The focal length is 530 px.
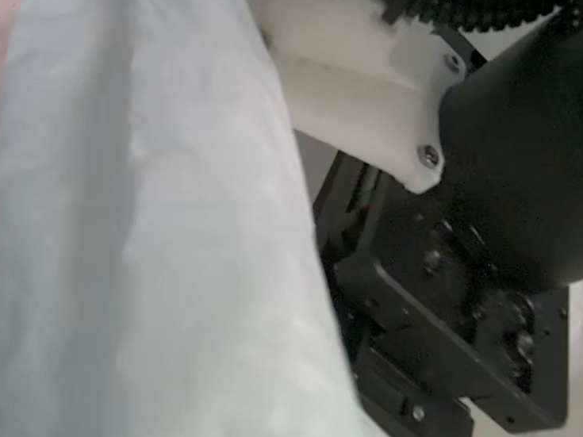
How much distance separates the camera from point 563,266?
0.119 meters

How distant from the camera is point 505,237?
0.397 ft

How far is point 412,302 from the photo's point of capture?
0.369ft

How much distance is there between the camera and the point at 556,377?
0.128m

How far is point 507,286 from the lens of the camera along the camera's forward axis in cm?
12.8

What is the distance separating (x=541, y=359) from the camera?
0.127 m

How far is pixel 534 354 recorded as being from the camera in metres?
0.126
